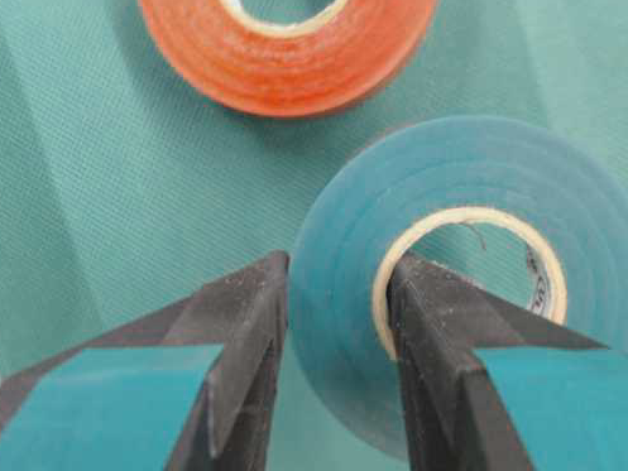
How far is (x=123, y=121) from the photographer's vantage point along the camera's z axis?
21.6cm

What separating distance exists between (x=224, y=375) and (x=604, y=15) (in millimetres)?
151

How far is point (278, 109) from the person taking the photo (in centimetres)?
19.3

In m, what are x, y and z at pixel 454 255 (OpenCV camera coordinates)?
(0.037, 0.005, 0.210)

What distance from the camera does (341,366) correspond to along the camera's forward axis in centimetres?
15.5

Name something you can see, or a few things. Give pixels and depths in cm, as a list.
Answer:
- teal tape roll [477,205]: 14.7 cm

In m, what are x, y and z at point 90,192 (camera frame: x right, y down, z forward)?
(-0.061, -0.012, 0.219)

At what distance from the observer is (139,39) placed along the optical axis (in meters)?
0.21

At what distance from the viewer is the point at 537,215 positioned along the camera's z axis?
0.15 m

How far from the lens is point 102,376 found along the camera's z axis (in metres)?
0.09

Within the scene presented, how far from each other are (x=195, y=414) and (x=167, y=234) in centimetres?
14.0

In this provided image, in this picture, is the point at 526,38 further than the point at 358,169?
Yes

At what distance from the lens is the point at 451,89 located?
20.6 cm

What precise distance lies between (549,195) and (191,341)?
0.07m

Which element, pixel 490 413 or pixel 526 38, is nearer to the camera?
pixel 490 413

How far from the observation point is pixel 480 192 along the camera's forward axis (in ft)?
0.48

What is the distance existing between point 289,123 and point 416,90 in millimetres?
34

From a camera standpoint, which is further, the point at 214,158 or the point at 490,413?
the point at 214,158
